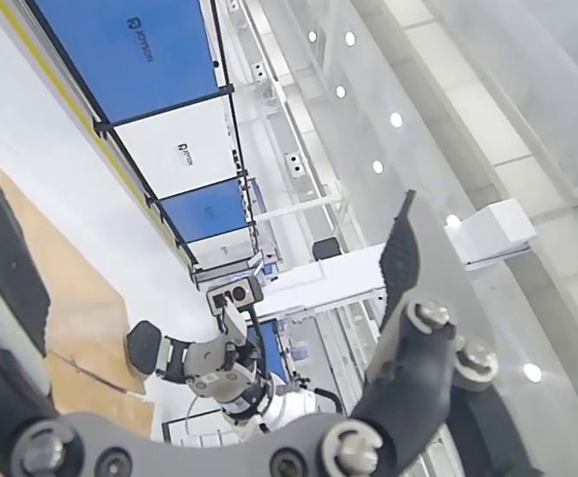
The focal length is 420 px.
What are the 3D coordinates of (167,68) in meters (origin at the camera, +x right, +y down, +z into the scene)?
(-0.814, -1.166, 2.662)

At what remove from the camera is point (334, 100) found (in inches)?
268.25

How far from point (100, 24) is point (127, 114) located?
0.792 metres

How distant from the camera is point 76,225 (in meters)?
2.217

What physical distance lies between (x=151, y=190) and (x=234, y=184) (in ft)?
2.822

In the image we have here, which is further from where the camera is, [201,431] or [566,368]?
[566,368]

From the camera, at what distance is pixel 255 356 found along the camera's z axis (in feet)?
1.586

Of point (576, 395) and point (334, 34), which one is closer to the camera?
point (576, 395)

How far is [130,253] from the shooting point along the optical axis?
123.41 inches

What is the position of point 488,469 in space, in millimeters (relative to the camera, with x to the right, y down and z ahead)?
(31, 36, 76)

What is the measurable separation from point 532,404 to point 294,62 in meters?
5.540

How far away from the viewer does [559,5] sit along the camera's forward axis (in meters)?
3.911

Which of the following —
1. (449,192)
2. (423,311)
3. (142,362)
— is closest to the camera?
(423,311)

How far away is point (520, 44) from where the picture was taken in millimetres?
4434

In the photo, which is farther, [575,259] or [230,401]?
[575,259]

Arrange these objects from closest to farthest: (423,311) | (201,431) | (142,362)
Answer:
(423,311)
(142,362)
(201,431)

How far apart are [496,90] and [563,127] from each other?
0.805m

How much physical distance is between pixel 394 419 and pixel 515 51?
537.8cm

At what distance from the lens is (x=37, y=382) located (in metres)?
0.071

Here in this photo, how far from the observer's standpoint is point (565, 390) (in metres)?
4.871

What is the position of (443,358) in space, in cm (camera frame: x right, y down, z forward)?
(2.6, 2.1, 8.2)

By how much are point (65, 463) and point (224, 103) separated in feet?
10.987

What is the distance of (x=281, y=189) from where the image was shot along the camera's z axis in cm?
649.2
